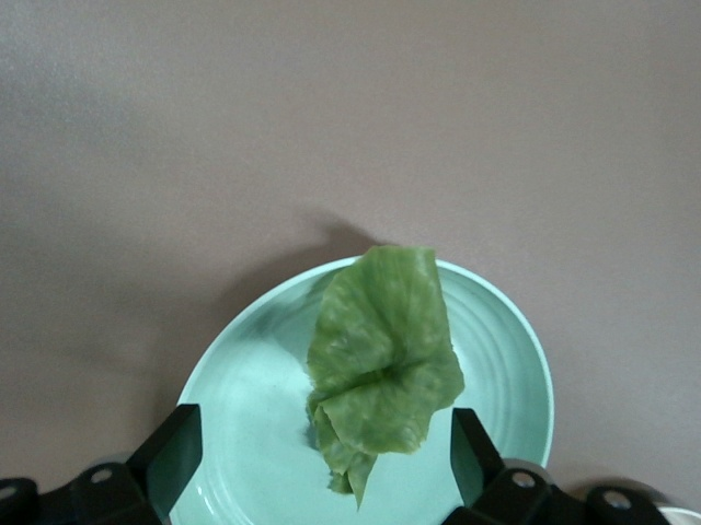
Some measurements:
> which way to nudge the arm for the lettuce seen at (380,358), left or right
right
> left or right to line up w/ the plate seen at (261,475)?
left
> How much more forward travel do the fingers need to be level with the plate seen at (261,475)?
approximately 1.6 in
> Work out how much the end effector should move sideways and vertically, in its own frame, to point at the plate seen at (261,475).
left: 1.4 in; down: 1.7 in
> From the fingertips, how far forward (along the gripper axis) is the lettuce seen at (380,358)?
approximately 1.4 in
